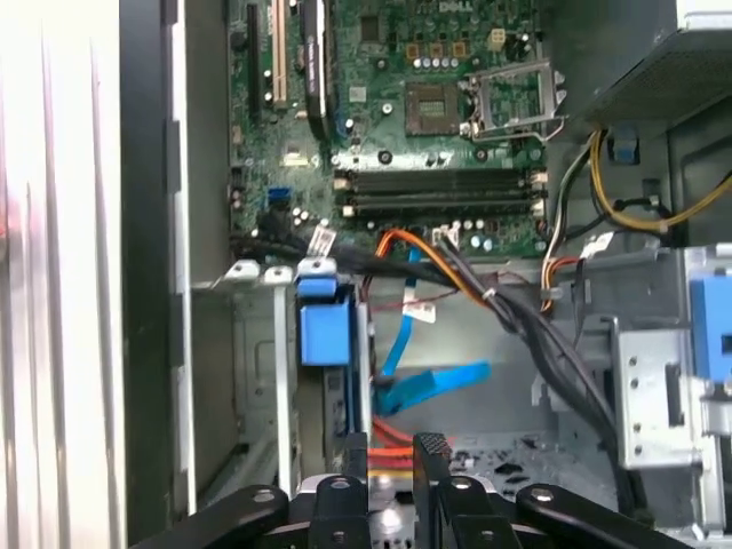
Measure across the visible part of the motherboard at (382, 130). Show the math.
Physical size ≈ 23.4 cm
Edge pixels: (231, 130), (538, 130)
Size in pixels = 538 - 231 = 307 px
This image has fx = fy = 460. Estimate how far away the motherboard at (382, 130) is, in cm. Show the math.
Distance = focal length × physical size / size in pixels = 460 × 23.4 / 307 = 35.1 cm
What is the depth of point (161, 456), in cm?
18.8
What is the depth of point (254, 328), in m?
0.361
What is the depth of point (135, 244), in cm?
19.1
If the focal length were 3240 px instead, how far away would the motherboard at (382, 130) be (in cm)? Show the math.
Distance = focal length × physical size / size in pixels = 3240 × 23.4 / 307 = 247.0 cm
